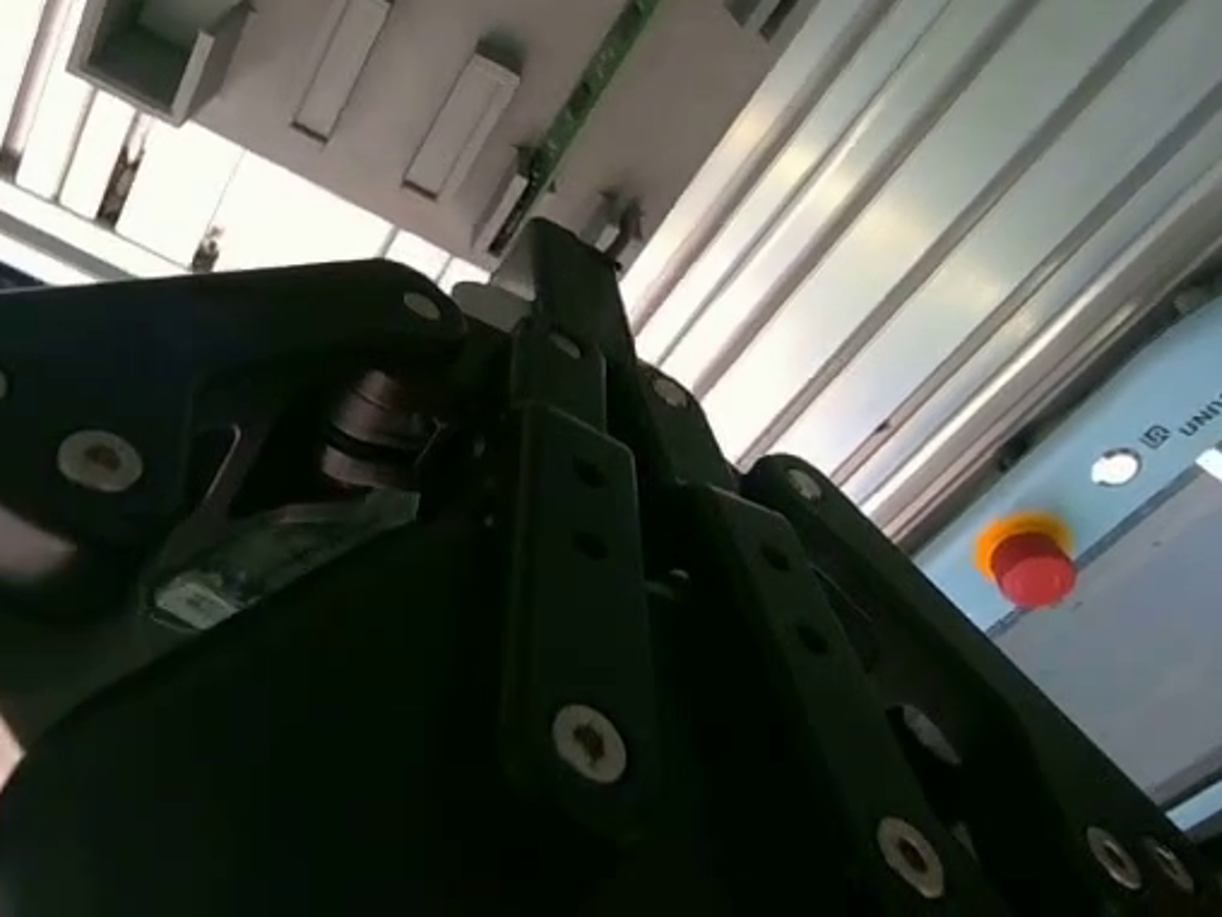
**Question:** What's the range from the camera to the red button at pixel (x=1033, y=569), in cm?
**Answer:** 36.7

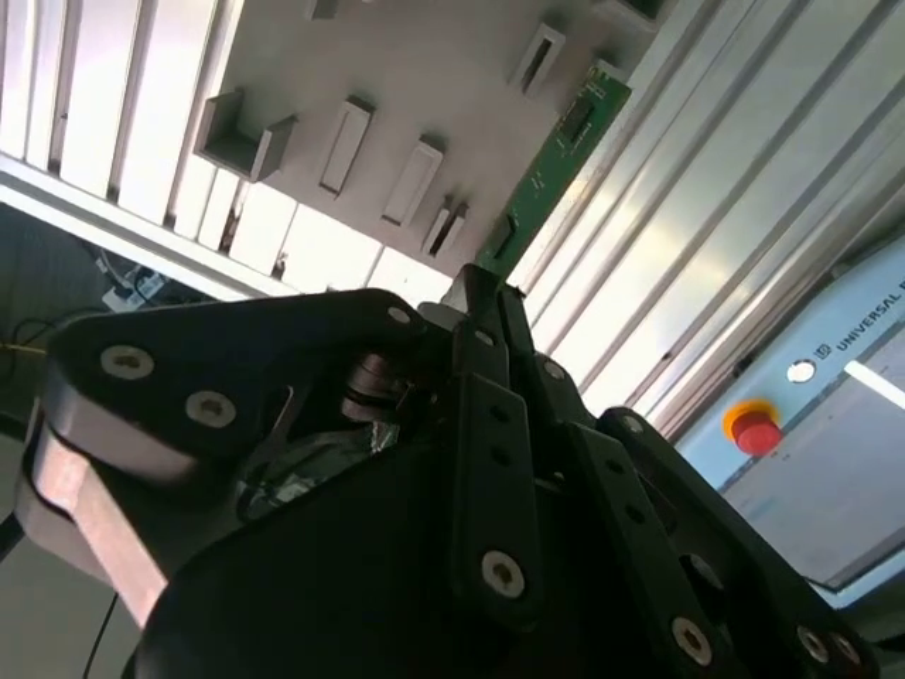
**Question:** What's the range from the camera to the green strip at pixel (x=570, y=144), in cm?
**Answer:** 16.4

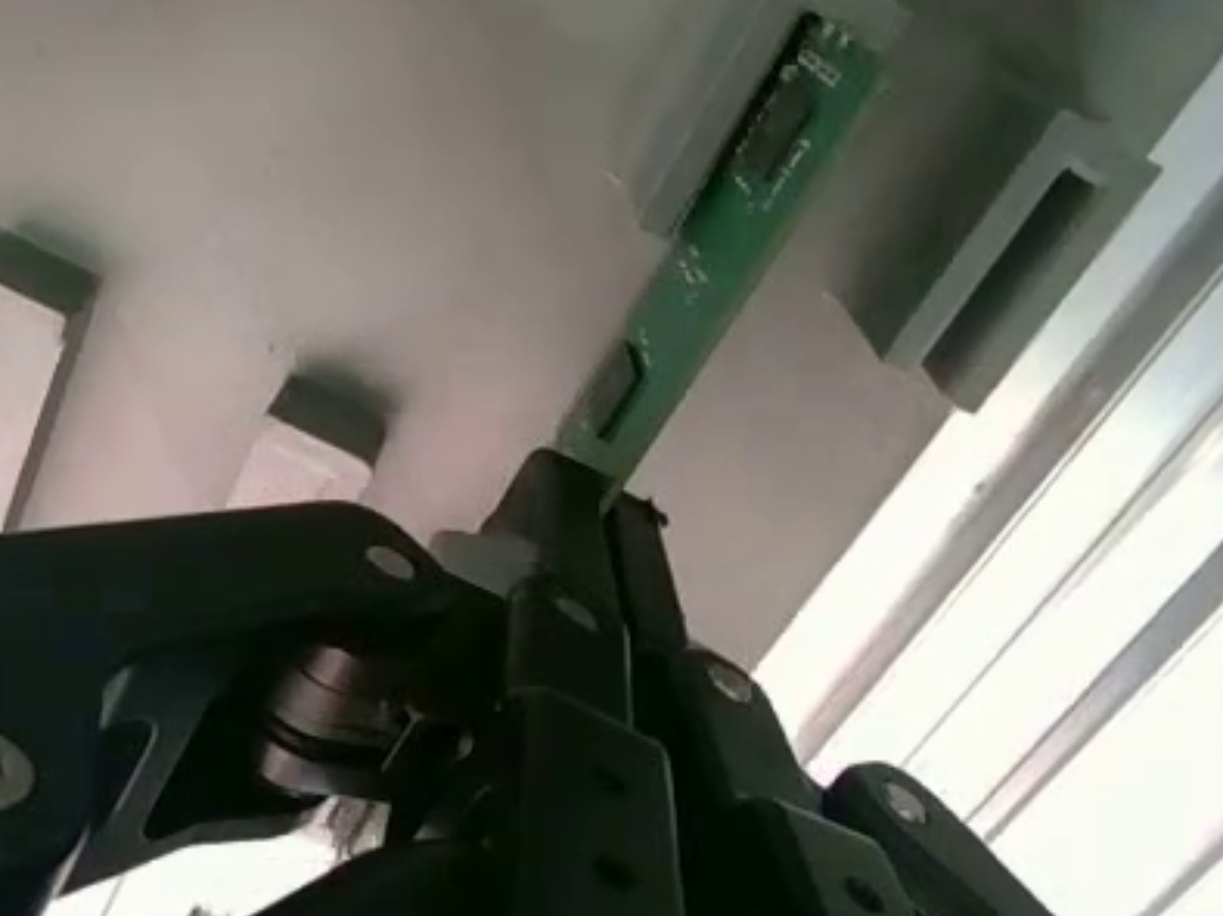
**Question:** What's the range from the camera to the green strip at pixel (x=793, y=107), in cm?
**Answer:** 14.7

